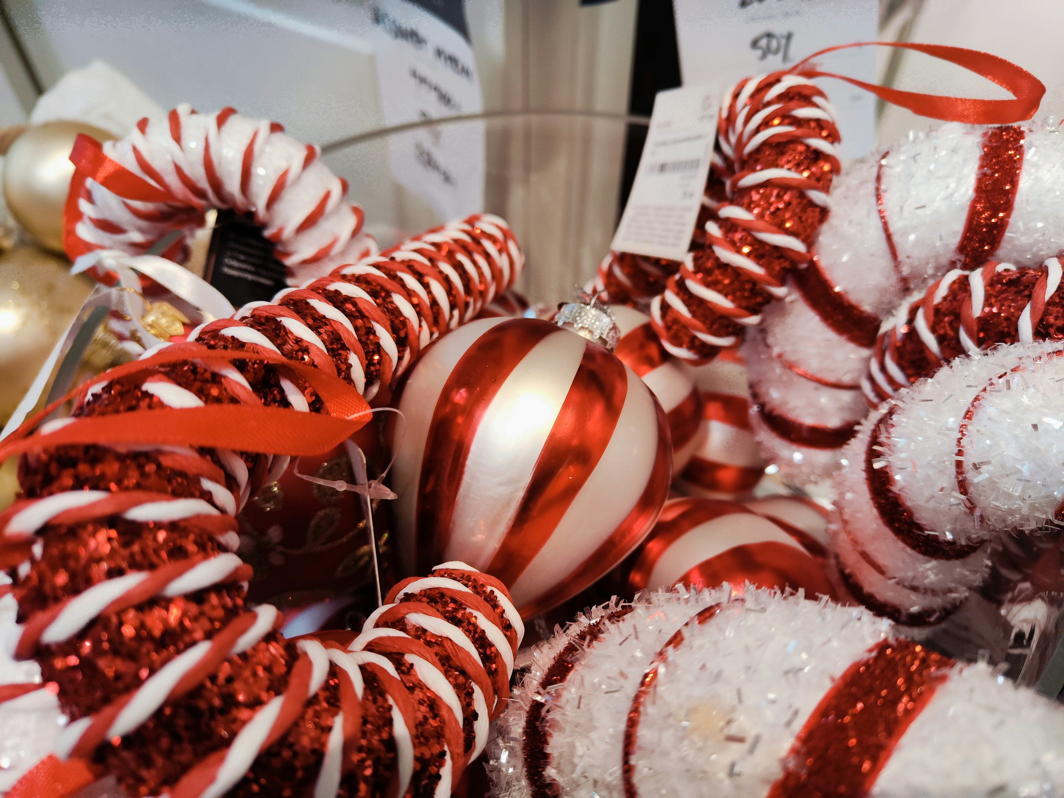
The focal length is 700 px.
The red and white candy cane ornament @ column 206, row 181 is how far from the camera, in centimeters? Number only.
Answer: 21.9
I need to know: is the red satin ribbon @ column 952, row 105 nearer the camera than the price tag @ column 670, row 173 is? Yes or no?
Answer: Yes.
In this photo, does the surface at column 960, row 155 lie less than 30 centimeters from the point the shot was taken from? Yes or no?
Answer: Yes.
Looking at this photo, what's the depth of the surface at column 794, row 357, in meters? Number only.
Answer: 0.217
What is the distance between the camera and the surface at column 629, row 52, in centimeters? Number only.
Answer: 35.7
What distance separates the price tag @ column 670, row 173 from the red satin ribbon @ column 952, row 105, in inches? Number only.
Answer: 3.4
